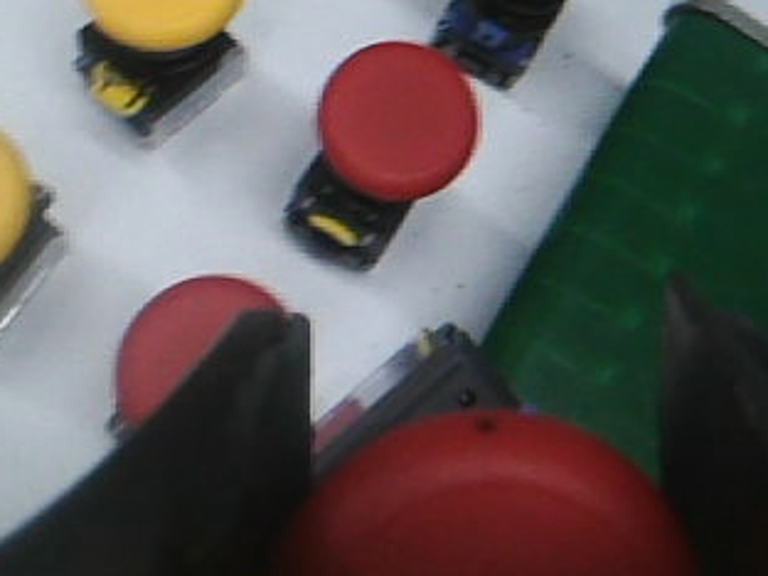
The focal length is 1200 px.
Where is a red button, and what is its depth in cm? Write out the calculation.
Position in the image: (397, 107)
Endpoints: (318, 121), (476, 121)
Span in the image = 476 - 318 = 158 px
True span ~ 3.6 cm
Distance = focal length * true span / span in the image = 1200 * 3.6 / 158 = 27.3 cm
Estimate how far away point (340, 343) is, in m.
0.332
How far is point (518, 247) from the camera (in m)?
0.352
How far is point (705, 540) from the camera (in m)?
0.112
